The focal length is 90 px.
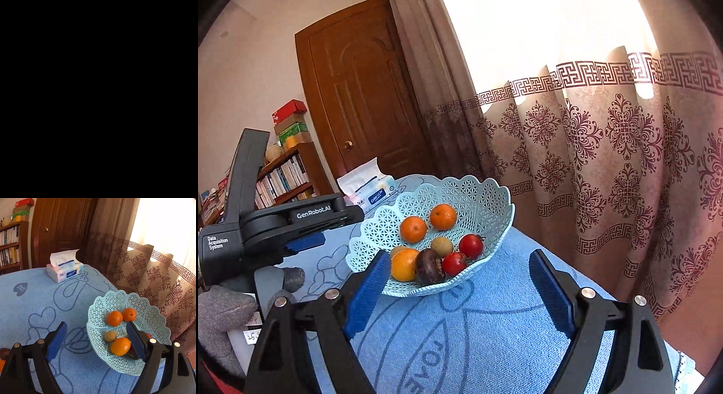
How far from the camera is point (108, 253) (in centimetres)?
91.4

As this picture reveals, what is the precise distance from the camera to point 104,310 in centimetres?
23.2

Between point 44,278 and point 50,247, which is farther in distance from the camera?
point 50,247

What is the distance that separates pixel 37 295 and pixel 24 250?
107.5 cm

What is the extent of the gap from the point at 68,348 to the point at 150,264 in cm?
58.4

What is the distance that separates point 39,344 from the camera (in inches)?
2.41

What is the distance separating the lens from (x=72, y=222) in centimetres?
89.7

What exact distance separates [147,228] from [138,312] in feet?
2.16

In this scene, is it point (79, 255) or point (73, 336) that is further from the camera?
point (79, 255)

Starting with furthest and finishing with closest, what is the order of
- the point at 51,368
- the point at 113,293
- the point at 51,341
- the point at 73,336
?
the point at 113,293 → the point at 73,336 → the point at 51,368 → the point at 51,341

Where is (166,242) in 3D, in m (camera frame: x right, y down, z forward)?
(0.441, -0.348, 0.397)

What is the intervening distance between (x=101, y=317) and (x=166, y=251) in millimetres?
580

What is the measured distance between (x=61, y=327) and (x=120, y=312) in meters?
0.19

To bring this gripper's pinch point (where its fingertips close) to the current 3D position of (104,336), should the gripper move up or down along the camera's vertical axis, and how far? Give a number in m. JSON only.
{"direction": "down", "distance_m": 0.051}

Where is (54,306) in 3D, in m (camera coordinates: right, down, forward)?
(-0.118, 0.029, 0.229)

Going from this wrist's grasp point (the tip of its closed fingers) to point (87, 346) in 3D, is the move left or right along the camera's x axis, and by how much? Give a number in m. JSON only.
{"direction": "left", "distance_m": 0.021}

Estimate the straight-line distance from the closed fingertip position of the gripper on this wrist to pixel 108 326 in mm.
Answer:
104

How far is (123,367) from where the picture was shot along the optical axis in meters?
0.12

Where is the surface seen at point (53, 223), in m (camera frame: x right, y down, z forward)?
(-0.566, -0.937, 0.806)

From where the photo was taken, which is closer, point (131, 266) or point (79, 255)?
point (131, 266)

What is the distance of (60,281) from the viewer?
0.31 meters

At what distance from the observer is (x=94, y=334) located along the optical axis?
0.17 meters

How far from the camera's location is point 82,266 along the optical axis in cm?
36.6

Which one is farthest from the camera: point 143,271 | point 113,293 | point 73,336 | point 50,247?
point 50,247

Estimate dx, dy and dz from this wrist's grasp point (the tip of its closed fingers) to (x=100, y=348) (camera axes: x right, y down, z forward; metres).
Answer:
(0.007, 0.057, 0.017)

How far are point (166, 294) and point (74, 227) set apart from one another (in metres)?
1.26

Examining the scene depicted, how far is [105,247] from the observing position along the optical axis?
2.854ft
